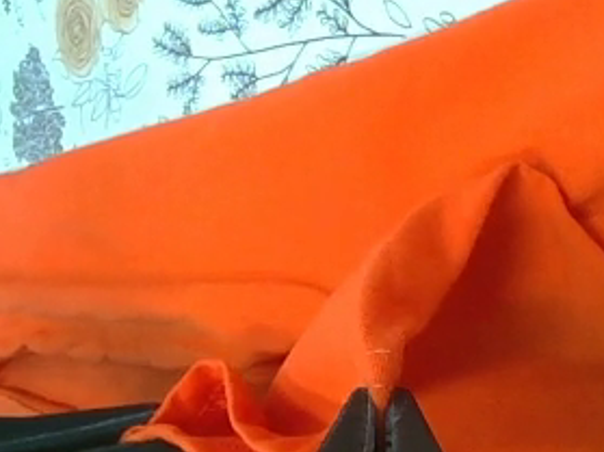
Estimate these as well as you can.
**If you measured straight from the surface at (230,37) to the surface at (427,55) with a ruler, what would you get?**
9.4cm

**If you measured straight from the surface at (276,366) to the surface at (271,323) with a ruler, what would you get?**
1.5cm

**If you measured straight from the surface at (55,31) to the surface at (59,48) with a ruler, what would you get?**
0.8cm

**Next: the surface at (427,55) or the surface at (59,48), which is closer to the camera?**
the surface at (427,55)

**I want to know how far the surface at (271,323) is from the camera.**
24.5cm

